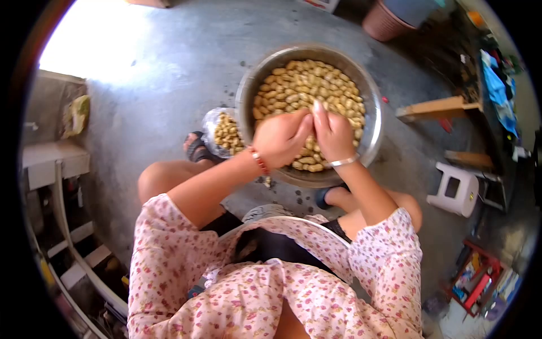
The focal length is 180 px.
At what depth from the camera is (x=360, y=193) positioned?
27.4 centimetres

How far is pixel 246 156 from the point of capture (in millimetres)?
264

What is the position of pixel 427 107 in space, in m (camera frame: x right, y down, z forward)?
(0.646, -0.278, 0.540)

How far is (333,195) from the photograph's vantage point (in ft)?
2.333

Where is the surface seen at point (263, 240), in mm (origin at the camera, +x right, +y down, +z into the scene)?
(-45, 162, 376)

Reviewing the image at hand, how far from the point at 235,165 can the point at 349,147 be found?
186 mm

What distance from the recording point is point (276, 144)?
25.8 centimetres

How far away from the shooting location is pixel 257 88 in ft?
1.241

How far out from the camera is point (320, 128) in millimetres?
263

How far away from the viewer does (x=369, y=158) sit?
37.9 centimetres

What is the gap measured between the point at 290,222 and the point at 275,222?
3.5cm

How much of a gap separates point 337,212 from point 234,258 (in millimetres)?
565

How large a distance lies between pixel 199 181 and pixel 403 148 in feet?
3.102

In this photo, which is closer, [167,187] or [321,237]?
[167,187]

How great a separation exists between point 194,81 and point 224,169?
68.9 centimetres

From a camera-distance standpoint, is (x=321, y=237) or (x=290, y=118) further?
(x=321, y=237)

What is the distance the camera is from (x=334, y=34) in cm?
68.0

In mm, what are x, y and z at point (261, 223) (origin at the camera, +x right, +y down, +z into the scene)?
(-46, 115, 363)

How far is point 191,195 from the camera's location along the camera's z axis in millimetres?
246

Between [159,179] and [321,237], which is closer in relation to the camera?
[159,179]

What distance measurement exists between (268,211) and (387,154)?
0.669 meters
